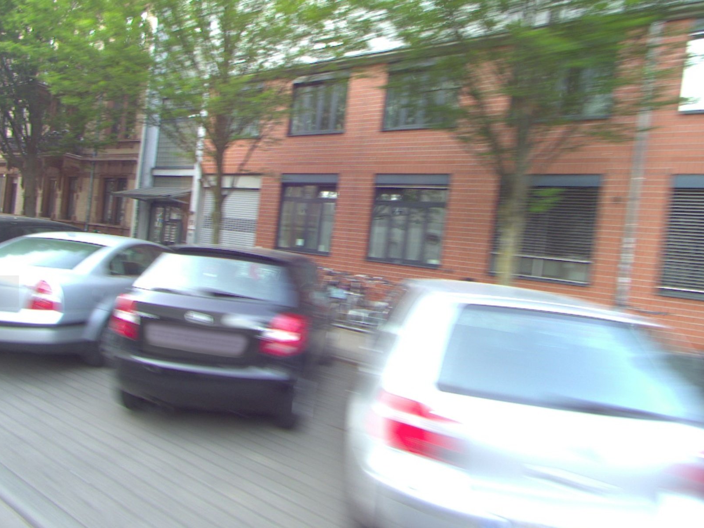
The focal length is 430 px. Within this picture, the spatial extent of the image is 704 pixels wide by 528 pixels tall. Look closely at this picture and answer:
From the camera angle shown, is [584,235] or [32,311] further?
[584,235]

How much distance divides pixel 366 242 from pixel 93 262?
29.4 feet

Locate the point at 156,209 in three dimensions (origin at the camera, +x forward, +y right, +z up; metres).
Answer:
(19.38, -8.71, 2.34)

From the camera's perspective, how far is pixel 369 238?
13.1 meters

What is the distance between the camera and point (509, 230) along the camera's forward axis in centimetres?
763

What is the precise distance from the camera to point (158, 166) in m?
19.0

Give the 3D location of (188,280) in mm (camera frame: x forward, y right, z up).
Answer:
(3477, -1313, -126)

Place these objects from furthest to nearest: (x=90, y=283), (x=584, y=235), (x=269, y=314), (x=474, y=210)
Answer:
(x=474, y=210) → (x=584, y=235) → (x=90, y=283) → (x=269, y=314)

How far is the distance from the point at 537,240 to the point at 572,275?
45.2 inches

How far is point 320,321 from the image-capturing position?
4359 millimetres

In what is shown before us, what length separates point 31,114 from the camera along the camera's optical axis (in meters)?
15.1

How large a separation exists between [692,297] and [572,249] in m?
2.49

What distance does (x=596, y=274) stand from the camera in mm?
9995

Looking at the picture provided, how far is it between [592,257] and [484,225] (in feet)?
8.45

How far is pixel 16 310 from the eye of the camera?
4.05 metres

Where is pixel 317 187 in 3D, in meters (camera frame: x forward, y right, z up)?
(14.31, -1.15, 2.42)

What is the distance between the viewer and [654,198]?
9.54m

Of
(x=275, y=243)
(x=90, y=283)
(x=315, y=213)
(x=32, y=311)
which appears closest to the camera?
(x=32, y=311)

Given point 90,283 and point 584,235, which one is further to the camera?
point 584,235

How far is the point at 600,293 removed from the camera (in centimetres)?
991

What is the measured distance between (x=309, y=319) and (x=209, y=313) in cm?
91

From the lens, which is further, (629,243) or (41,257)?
(629,243)

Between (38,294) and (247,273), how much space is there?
7.52ft
